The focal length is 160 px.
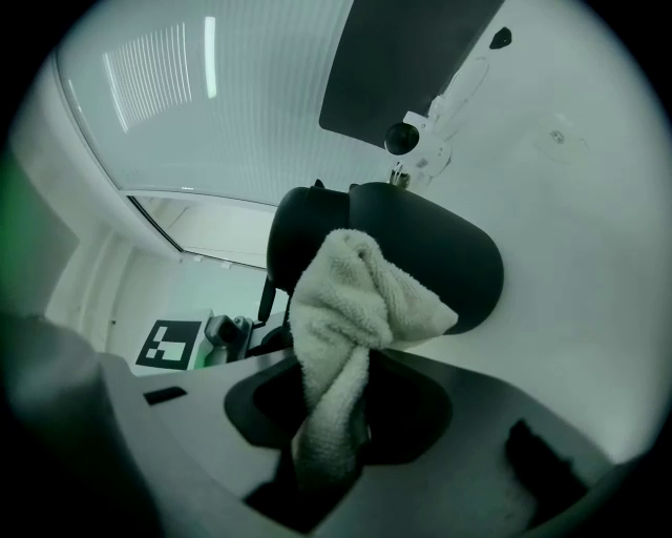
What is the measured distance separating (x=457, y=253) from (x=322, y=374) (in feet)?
0.39

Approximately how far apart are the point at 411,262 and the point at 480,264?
0.07 meters

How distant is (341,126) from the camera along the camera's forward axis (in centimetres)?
32.4

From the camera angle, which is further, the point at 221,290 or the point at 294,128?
the point at 221,290

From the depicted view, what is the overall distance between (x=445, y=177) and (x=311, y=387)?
33.8 cm

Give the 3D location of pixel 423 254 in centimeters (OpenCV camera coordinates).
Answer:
(5.5, -1.0, 9.5)

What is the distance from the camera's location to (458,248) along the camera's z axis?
9.9 cm

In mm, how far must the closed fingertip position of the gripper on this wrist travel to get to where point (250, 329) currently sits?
83

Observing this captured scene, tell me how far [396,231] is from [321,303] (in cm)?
6.2

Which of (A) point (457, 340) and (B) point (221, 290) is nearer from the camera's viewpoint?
(A) point (457, 340)

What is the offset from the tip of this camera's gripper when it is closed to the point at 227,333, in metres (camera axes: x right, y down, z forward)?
(-0.092, 0.004, 0.013)

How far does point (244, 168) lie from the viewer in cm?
49.3

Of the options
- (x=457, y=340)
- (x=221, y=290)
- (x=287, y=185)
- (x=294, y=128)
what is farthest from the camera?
(x=221, y=290)

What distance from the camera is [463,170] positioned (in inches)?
7.20

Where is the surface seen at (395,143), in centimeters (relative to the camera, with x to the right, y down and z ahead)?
(9.9, -21.8, 22.3)

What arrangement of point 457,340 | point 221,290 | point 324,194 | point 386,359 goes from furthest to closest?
point 221,290 > point 457,340 > point 324,194 > point 386,359

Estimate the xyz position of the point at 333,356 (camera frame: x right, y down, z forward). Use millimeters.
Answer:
(-3, 49, 82)

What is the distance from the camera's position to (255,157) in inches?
17.89

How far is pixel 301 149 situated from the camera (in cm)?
43.6

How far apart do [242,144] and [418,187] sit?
568 millimetres

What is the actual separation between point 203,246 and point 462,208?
80.54 inches

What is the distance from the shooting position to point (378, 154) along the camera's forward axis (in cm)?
43.0

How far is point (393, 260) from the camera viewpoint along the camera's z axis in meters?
0.09

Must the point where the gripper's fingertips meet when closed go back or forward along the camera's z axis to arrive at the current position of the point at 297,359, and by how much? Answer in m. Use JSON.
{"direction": "back", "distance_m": 0.027}

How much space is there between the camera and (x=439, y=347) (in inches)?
7.08

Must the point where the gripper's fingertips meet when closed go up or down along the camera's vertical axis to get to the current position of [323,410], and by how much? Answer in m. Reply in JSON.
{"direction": "down", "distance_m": 0.026}

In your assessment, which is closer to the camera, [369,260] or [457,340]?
[369,260]
